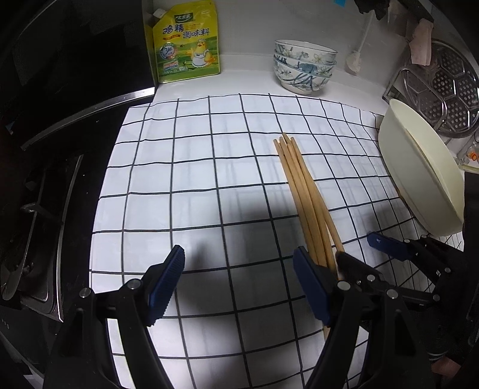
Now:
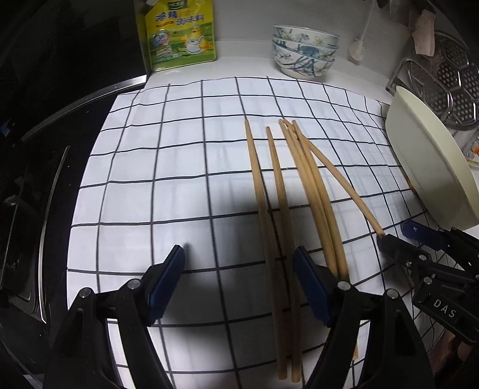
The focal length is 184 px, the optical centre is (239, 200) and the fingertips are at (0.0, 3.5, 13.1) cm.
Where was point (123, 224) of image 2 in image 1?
[146, 231]
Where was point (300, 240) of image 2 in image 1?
[297, 244]
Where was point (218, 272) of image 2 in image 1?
[229, 270]
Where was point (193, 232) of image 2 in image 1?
[206, 238]
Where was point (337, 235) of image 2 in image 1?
[328, 240]
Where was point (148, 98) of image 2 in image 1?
[159, 113]
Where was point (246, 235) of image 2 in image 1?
[253, 239]
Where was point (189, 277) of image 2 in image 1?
[203, 274]
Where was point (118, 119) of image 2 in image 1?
[132, 133]
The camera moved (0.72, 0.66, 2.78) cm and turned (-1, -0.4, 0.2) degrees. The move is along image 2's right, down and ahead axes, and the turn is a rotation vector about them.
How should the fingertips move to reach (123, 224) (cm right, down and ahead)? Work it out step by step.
Match in image 1: (146, 231)
Lens distortion: too large to triangulate
Estimated depth ≈ 12.4 cm
Right of the camera ≈ -9.2 cm
Down from the camera ≈ 1.9 cm
From the fingertips = (right, down, depth) − fingertips = (-9.2, 1.9, 12.4) − (0.0, 3.5, 13.1) = (-9.2, -1.6, -0.7) cm
Between the fingers? no
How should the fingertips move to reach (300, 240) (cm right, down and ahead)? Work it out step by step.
Match in image 1: (297, 244)
Lens distortion: small
Corrected for the turn = (297, 244) rotated by (1, 0.4, -0.2) degrees = (298, 241)
Parallax in x = 298 − 300 = -2 px, too small to triangulate
Estimated depth ≈ 13.4 cm
Right of the camera ≈ 4.7 cm
Down from the camera ≈ 3.1 cm
From the fingertips = (right, down, depth) − fingertips = (4.7, 3.1, 13.4) − (0.0, 3.5, 13.1) = (4.7, -0.4, 0.3) cm
Between the fingers? maybe
